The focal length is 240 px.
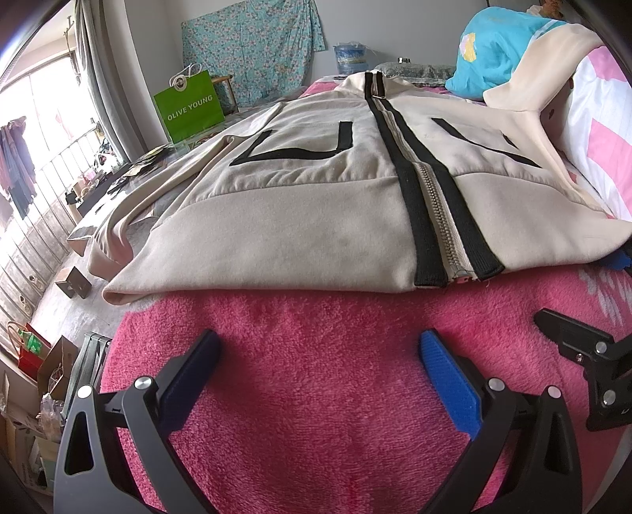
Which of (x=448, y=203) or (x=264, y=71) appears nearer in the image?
(x=448, y=203)

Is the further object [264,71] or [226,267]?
[264,71]

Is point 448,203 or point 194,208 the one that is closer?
point 448,203

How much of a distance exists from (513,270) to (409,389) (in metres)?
0.078

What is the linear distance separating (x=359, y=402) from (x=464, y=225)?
0.098m

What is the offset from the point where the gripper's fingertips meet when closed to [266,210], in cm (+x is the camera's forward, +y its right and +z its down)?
(0.6, -2.8, -6.7)

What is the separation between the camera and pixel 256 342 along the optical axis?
4.03 inches

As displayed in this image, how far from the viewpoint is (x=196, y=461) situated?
66 millimetres

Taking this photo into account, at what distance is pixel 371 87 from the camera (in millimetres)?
341

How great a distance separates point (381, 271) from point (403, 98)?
1.107 feet

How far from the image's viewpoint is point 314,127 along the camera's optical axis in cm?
23.3

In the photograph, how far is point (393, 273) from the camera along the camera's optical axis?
105 millimetres

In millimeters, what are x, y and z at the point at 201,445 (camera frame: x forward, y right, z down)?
(71, -46, 72)

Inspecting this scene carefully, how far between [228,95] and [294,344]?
2076 mm

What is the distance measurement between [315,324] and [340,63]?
1.852 m

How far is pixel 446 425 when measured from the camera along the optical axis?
0.068 meters

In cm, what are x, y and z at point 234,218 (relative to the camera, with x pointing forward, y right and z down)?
(13.7, -4.8, -2.9)

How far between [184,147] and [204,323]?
1.944 feet

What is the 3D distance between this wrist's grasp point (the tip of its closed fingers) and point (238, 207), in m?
0.086

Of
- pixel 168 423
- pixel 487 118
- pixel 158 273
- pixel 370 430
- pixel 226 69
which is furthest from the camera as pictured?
pixel 226 69

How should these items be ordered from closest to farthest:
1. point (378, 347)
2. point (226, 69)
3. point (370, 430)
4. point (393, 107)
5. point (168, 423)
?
point (168, 423)
point (370, 430)
point (378, 347)
point (393, 107)
point (226, 69)

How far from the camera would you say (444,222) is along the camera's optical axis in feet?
0.380

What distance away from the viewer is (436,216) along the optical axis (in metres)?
0.119

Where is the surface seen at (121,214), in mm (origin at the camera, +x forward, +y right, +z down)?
(270, -283, -76)

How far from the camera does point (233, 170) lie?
169 millimetres

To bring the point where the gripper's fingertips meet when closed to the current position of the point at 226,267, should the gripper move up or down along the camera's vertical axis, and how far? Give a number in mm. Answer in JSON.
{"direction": "up", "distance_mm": 34}

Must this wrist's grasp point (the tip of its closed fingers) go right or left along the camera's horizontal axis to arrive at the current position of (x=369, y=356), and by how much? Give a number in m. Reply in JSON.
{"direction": "right", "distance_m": 0.023}
